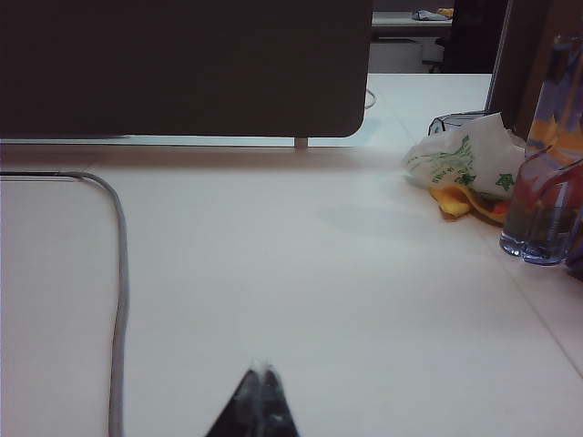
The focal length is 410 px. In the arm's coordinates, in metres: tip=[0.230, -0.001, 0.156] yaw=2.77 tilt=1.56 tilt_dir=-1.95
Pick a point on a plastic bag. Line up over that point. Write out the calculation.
Plastic bag: pixel (460, 164)
Where the gripper would land: below the picture
Offset right in the picture ≈ 0.185 m
Offset up in the picture ≈ 0.348 m
Picture right, in the arm's axes = (cos(yaw), sin(yaw)) = (cos(2.77), sin(2.77)) = (-0.932, 0.363)
Picture up, in the arm's axes = (-sin(yaw), cos(yaw)) = (-0.363, -0.932)
Move = offset right · picture right + offset up · picture up = 0.185 · (-0.932, 0.363) + 0.348 · (-0.363, -0.932) = (-0.299, -0.257) m
Target = tip + move = (0.230, -0.001) + (-0.299, -0.257) = (-0.069, -0.258) m
Distance to move = √((-0.299)² + (-0.257)²) = 0.394 m
Already lined up (within 0.02 m)? 0.394 ≥ 0.02, so no
